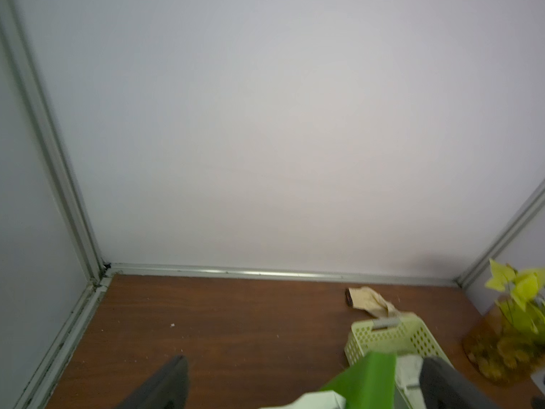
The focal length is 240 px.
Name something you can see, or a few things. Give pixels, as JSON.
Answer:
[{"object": "bag", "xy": [366, 385]}]

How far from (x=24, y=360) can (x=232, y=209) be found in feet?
1.425

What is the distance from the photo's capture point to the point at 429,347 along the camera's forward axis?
0.522 meters

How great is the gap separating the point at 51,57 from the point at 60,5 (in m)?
0.074

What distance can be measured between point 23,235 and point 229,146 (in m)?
0.362

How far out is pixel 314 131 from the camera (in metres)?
0.517

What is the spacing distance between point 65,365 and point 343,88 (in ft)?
2.336

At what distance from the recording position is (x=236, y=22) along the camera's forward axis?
16.71 inches

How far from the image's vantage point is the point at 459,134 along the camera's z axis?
20.23 inches

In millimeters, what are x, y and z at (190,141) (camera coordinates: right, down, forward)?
(-165, -119, 534)

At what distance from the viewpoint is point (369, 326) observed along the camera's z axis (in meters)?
0.515

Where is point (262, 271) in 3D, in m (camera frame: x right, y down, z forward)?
(-0.025, 0.187, 0.701)

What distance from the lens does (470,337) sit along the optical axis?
0.585 m

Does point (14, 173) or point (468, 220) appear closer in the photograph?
point (14, 173)

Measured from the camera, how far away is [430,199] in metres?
0.614

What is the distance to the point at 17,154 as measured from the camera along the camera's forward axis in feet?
1.364

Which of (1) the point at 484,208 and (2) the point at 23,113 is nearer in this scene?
(2) the point at 23,113

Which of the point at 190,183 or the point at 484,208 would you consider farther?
the point at 484,208
